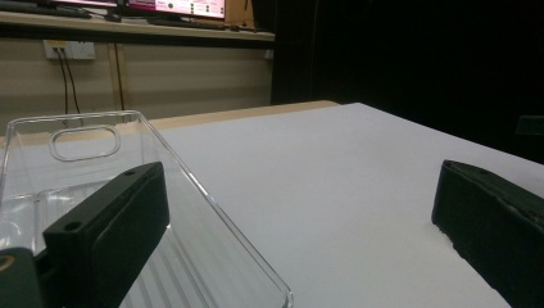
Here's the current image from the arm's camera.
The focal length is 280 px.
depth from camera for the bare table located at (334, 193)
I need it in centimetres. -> 32.6 cm
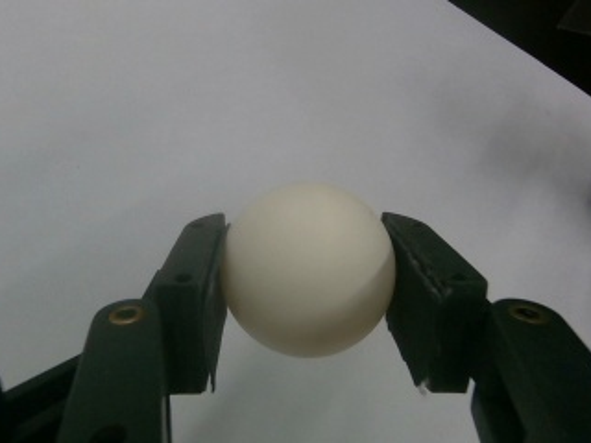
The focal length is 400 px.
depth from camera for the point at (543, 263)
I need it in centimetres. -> 26.7 cm
